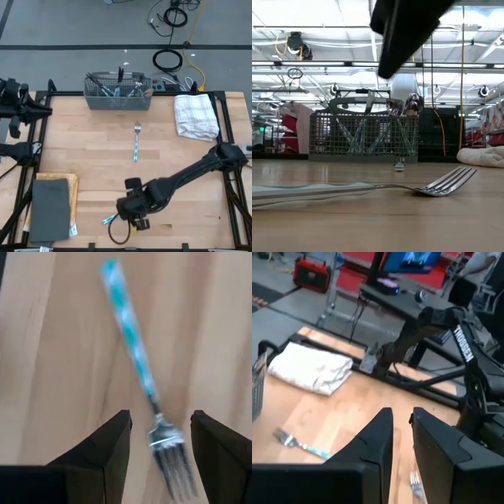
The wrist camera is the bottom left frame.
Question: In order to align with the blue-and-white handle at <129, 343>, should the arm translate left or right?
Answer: left

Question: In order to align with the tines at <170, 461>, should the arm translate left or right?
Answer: right

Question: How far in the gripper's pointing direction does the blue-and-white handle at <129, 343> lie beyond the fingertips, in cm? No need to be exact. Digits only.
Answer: 10

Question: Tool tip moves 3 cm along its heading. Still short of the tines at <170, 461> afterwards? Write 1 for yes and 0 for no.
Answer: 1

